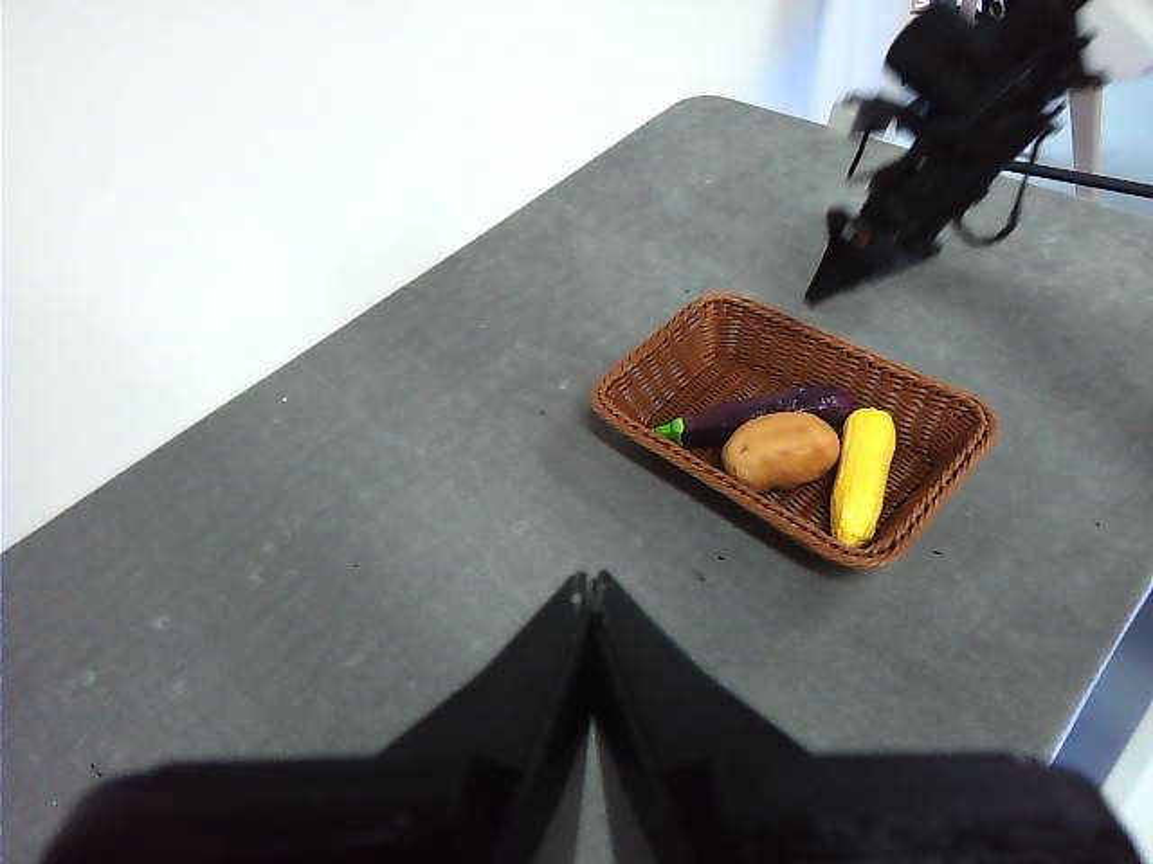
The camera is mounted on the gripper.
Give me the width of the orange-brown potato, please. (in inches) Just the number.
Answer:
2.5
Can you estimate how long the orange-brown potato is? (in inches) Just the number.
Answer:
3.7
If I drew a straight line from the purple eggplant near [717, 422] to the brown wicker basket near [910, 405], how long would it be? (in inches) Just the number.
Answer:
6.3
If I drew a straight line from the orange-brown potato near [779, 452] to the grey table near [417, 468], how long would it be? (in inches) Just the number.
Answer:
13.1
